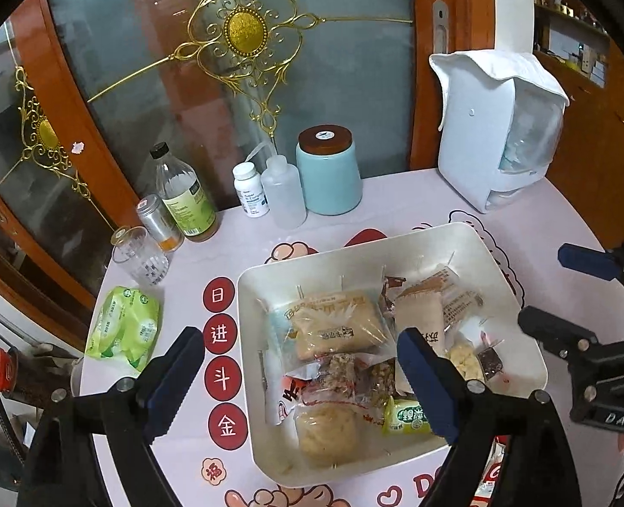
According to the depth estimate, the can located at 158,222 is 41.0 cm from the camera.
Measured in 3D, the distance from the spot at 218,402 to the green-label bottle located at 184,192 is 32.0 cm.
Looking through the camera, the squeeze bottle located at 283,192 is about 40.2 cm away.
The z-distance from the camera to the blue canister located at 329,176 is 40.2 cm.
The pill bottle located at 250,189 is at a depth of 43.4 cm.
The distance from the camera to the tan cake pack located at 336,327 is 28.8 cm.
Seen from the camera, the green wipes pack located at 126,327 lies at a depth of 32.3 cm.
